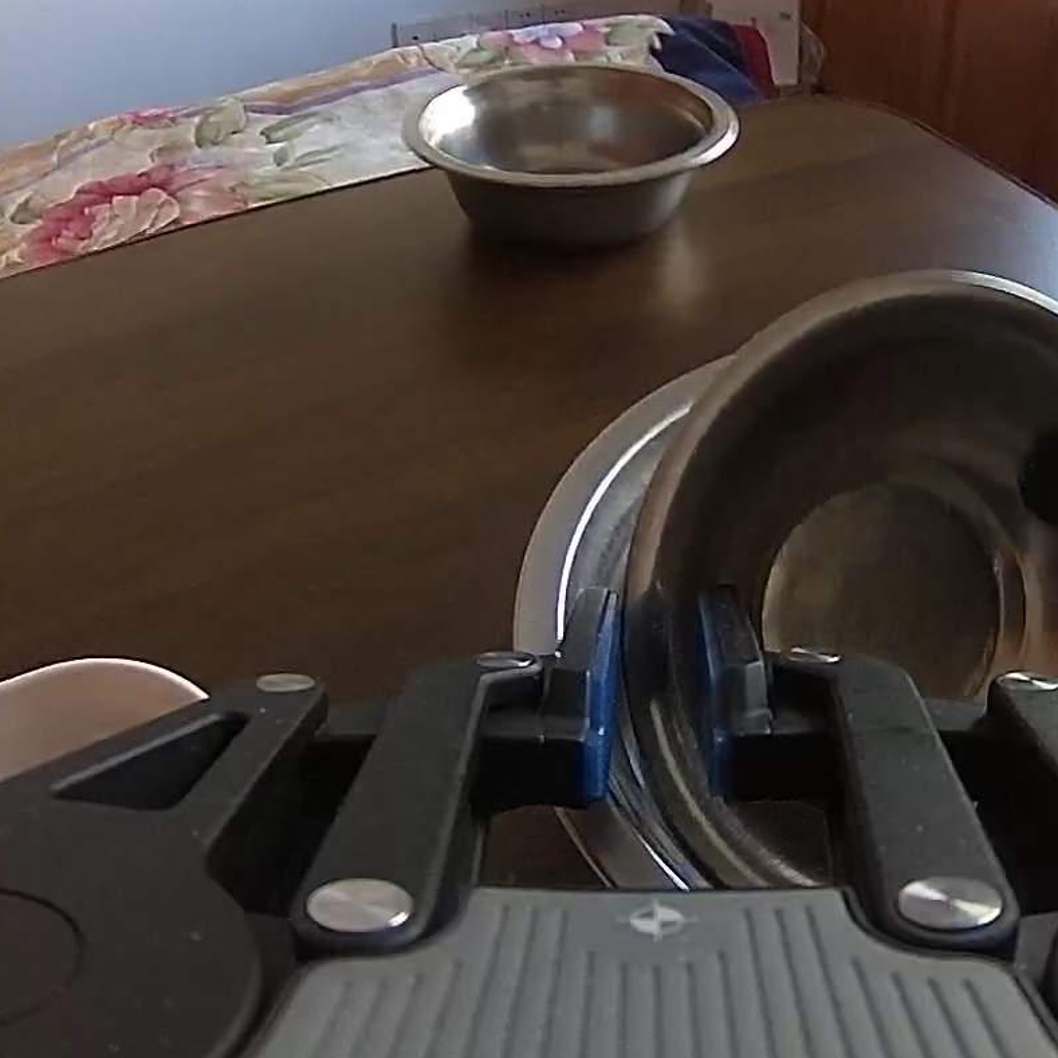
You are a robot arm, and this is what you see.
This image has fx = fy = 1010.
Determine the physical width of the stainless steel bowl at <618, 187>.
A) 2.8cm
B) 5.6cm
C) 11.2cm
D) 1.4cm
C
